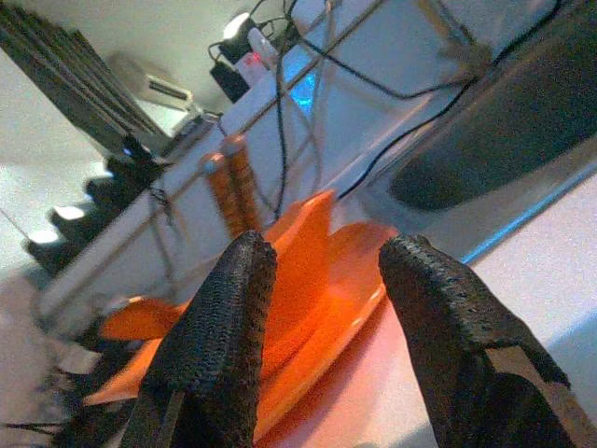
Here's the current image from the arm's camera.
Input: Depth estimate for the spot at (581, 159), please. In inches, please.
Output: 6.8 in
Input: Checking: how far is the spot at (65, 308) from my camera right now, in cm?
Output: 78.4 cm
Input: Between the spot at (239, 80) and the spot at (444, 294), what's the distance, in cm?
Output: 68.8 cm
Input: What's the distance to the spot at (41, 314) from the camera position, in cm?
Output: 78.7 cm
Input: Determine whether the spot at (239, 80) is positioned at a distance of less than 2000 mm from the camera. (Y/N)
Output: Y
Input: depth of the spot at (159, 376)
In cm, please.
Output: 6.2 cm
